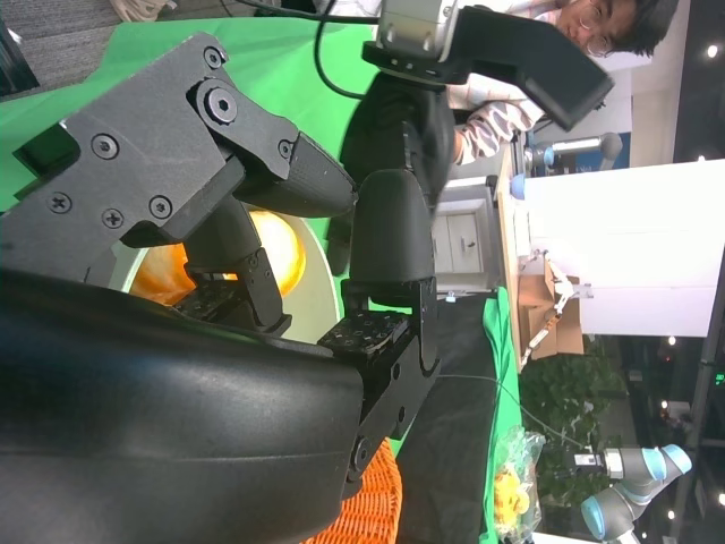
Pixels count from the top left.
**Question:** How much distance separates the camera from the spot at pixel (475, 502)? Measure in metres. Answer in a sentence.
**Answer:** It's 0.936 m away.

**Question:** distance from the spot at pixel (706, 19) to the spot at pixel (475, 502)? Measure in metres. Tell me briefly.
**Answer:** Approximately 5.381 m.

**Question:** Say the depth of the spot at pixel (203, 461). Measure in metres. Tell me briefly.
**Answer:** Estimated at 0.074 m.

